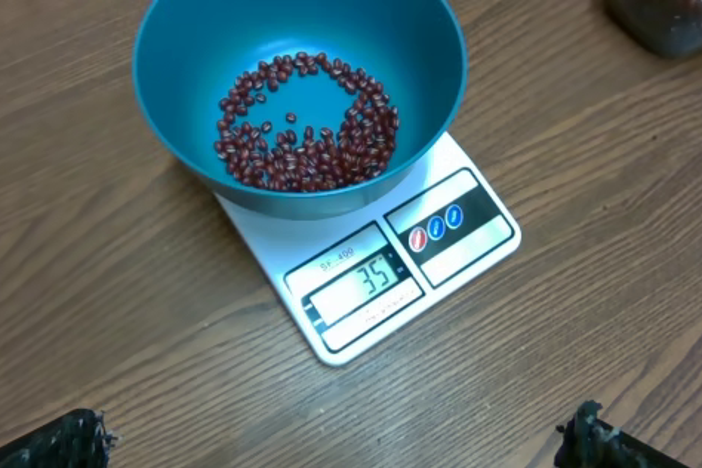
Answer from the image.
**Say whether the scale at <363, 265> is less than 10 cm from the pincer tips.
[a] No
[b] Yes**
a

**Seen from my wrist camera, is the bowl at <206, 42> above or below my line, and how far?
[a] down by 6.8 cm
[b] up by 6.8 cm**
b

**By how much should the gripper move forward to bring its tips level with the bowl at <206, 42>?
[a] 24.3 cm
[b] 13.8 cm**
a

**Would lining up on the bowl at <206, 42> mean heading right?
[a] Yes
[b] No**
b

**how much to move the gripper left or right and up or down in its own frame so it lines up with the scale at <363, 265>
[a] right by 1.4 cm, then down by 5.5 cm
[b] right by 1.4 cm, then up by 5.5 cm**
a

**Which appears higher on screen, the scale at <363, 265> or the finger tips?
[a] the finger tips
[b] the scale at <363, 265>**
b

